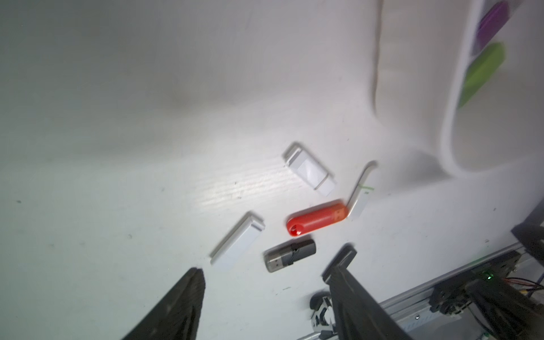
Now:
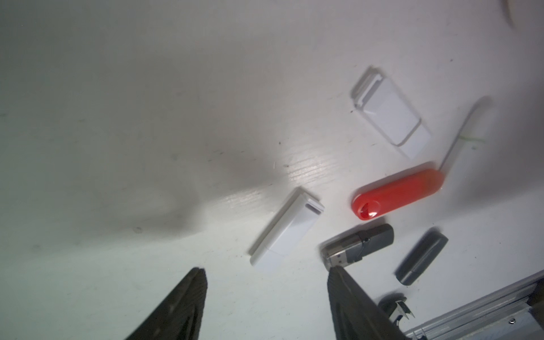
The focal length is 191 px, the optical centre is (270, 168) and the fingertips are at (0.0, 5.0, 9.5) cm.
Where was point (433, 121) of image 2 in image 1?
[337, 175]
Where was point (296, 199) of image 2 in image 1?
[245, 220]
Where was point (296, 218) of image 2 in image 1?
[244, 233]
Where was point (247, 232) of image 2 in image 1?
[210, 240]
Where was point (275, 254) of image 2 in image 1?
[229, 258]
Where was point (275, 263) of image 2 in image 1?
[229, 264]
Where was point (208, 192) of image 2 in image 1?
[183, 213]
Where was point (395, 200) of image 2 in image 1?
[316, 223]
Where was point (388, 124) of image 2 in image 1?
[306, 176]
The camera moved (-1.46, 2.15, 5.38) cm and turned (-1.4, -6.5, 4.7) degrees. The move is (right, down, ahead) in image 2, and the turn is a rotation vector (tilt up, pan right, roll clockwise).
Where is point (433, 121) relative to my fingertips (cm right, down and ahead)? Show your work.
Same point in image 1: (337, 175)
Lens distortion: small
Without the rotation = (337, 175) rotated by (1.4, 6.5, -4.7) degrees = (363, 164)
Disparity in x = 363 - 433 = -70 px
Pixels from centre = 363 - 270 = 93 px
Depth = (focal length · move right - pixels from centre · move ahead) / disparity = (191 · (-1.46) - 93 · 5.38) / (-70) = (-278.86 - 500.34) / (-70) = -779.2 / (-70) = 11.1 cm
Right of the camera ≈ 9.6 cm
Down from the camera ≈ -2.5 cm
From the fingertips = (right, down, depth) - fingertips = (9.6, -2.5, 11.1) - (0.0, 5.0, 9.5) = (9.6, -7.5, 1.6) cm
If I closed now, would that point be between the fingertips? no
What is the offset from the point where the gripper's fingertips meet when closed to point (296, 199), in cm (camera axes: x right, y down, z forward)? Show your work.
Same point in image 1: (245, 220)
Lens distortion: small
Without the rotation = (245, 220) rotated by (1.4, 6.5, -4.7) degrees = (271, 216)
Disparity in x = 271 - 296 = -25 px
Pixels from centre = 271 - 270 = 1 px
Depth = (focal length · move right - pixels from centre · move ahead) / disparity = (191 · (-1.46) - 1 · 5.38) / (-25) = (-278.86 - 5.38) / (-25) = -284.24 / (-25) = 11.4 cm
Right of the camera = (x - centre x) · depth / focal length = (296 - 270) · 11.4 / 191 = 1.6 cm
Down from the camera = (y - centre y) · depth / focal length = (199 - 168) · 11.4 / 191 = 1.9 cm
From the fingertips = (right, down, depth) - fingertips = (1.6, 1.9, 11.4) - (0.0, 5.0, 9.5) = (1.6, -3.1, 1.9) cm
If I closed now, would that point be between the fingertips? no
